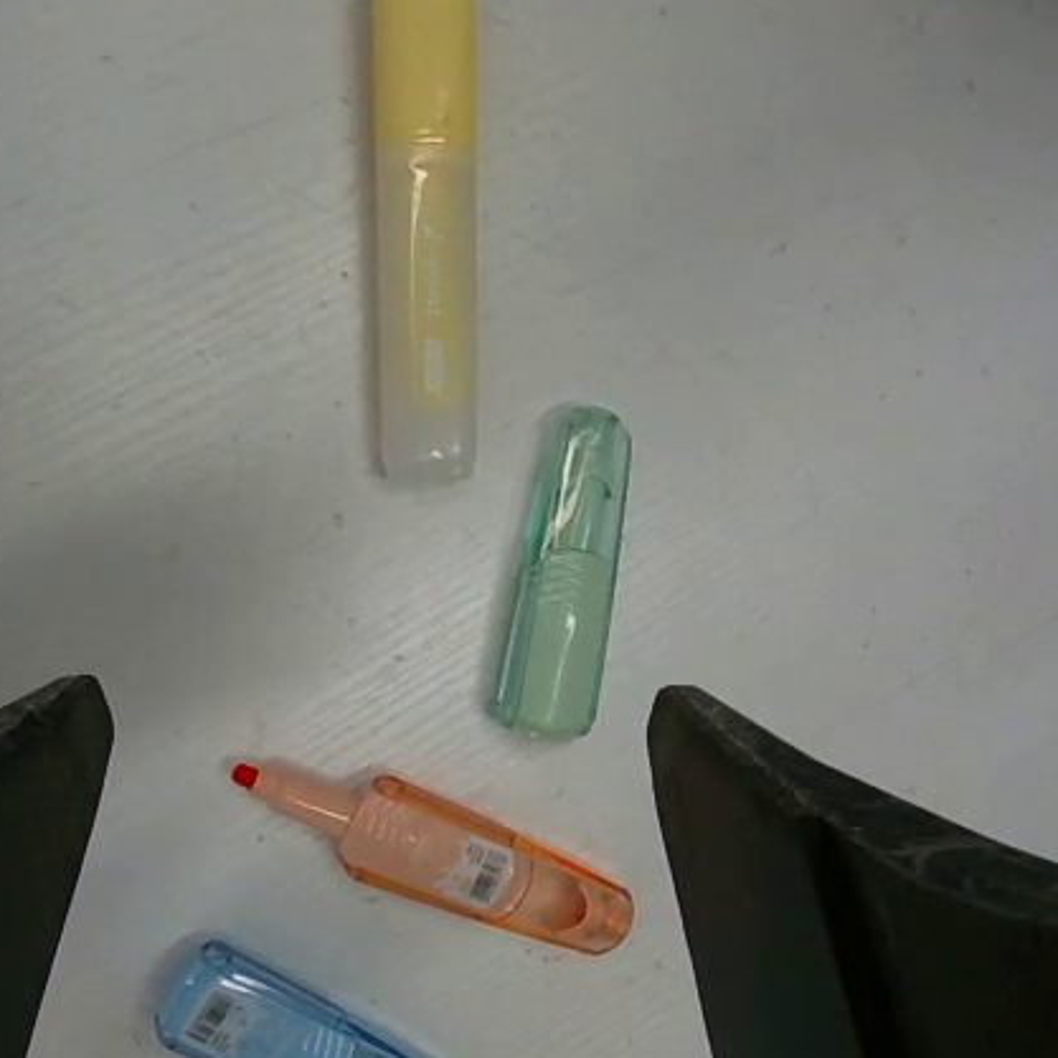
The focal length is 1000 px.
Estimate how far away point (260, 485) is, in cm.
24.1
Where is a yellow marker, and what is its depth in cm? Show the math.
Location: (424, 13)
Opposite edges: (379, 229), (473, 229)
Span in the image = 473 - 379 = 94 px
Actual span ~ 2.2 cm
Distance = focal length * actual span / span in the image = 1000 * 2.2 / 94 = 23.4 cm
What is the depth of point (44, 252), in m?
0.222
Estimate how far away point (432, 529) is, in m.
0.254
